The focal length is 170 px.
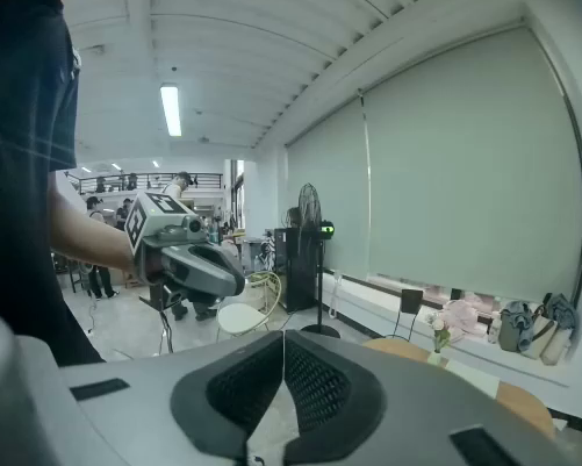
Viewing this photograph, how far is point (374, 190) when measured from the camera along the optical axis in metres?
1.58

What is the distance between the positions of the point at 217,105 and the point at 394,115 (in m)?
2.21

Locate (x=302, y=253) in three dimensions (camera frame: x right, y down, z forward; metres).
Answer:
(0.134, 0.240, 1.995)

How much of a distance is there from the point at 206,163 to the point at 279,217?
428.5 centimetres

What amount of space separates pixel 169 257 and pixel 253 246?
8.896 ft

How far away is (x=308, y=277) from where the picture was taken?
2.07 meters

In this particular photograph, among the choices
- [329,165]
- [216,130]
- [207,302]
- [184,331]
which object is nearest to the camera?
[207,302]

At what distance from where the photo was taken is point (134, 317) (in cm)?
165.1

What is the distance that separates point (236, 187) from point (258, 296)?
405.7 centimetres

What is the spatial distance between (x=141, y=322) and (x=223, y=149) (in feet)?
11.03

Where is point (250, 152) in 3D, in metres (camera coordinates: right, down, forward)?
(-0.890, -1.783, 3.664)

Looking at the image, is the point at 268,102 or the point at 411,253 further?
the point at 268,102

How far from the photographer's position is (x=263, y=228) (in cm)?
370.8

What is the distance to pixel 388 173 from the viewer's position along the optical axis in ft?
4.73

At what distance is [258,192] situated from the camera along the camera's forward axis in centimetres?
379.8

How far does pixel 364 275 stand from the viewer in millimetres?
1734

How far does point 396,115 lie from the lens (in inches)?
50.46

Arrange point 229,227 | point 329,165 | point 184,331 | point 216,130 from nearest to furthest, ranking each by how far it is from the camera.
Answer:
point 184,331 < point 329,165 < point 216,130 < point 229,227

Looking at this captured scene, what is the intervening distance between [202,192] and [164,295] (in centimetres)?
605.2

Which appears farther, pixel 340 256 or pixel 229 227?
pixel 229 227

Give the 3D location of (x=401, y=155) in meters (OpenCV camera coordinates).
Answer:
(0.947, -0.683, 1.314)

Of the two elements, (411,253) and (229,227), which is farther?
(229,227)

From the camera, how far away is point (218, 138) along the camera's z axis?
302.0 centimetres
